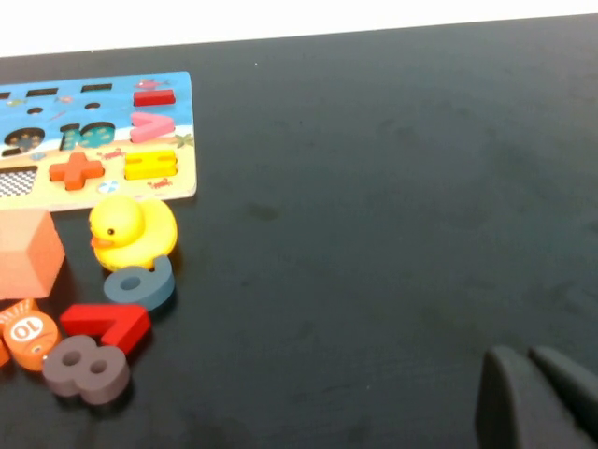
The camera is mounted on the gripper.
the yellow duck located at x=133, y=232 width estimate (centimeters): 4.3
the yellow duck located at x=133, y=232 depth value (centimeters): 29.8
